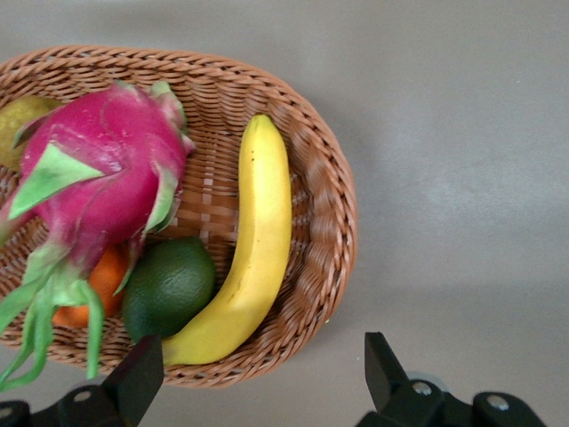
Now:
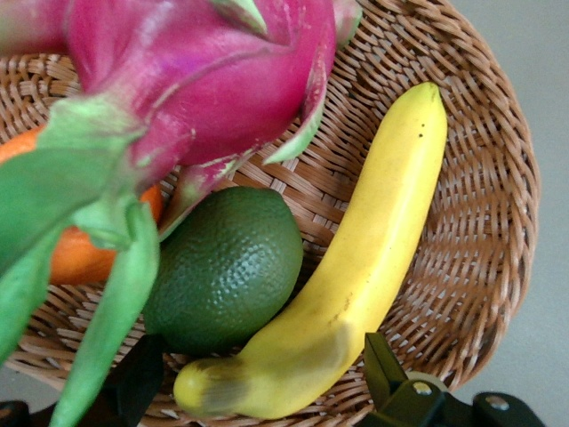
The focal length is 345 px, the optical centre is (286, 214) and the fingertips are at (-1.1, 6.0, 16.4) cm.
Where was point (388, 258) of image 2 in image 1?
[259, 247]
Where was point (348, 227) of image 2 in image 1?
[239, 234]
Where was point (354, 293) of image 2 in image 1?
[242, 277]
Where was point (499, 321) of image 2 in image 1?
[341, 262]
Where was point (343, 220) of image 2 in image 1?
[238, 229]
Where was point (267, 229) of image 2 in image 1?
[174, 267]
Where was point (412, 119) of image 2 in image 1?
[246, 149]
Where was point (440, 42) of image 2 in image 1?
[247, 88]
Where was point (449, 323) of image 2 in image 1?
[322, 270]
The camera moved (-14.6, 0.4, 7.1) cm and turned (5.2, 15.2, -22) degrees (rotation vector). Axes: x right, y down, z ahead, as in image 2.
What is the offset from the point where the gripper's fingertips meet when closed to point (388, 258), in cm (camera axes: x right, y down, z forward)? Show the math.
Same point in image 1: (259, 247)
Lens distortion: small
With the camera's turn undone = (259, 247) rotated by (-5.2, -15.2, 22) degrees = (146, 250)
Shift in x = 146 - 388 = -242 px
Pixels from centre = 146 - 286 = -140 px
Depth = (focal length * move right - pixels from centre * move ahead) / shift = (345 * (-14.6) - (-140) * 7.1) / (-242) = (-5037 - (-994)) / (-242) = -4043 / (-242) = 16.7 cm
Right of the camera = (x - centre x) * depth / focal length = (388 - 286) * 16.7 / 345 = 4.9 cm
Down from the camera = (y - centre y) * depth / focal length = (258 - 214) * 16.7 / 345 = 2.1 cm
From the fingertips = (right, down, depth) - fingertips = (4.9, 2.1, 16.7) - (-1.1, 6.0, 16.4) = (6.0, -3.9, 0.3) cm
If I closed now, would that point be between the fingertips? no
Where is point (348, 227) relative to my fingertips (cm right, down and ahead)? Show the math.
Same point in image 1: (239, 234)
Lens distortion: small
With the camera's turn undone = (239, 234) rotated by (-5.2, -15.2, 22) degrees = (131, 229)
Shift in x = 131 - 348 = -217 px
Pixels from centre = 131 - 286 = -155 px
Depth = (focal length * move right - pixels from centre * move ahead) / shift = (345 * (-14.6) - (-155) * 7.1) / (-217) = (-5037 - (-1100.5)) / (-217) = -3936.5 / (-217) = 18.1 cm
Right of the camera = (x - centre x) * depth / focal length = (348 - 286) * 18.1 / 345 = 3.3 cm
Down from the camera = (y - centre y) * depth / focal length = (227 - 214) * 18.1 / 345 = 0.7 cm
From the fingertips = (right, down, depth) - fingertips = (3.3, 0.7, 18.1) - (-1.1, 6.0, 16.4) = (4.4, -5.3, 1.7) cm
If I closed now, would that point be between the fingertips? no
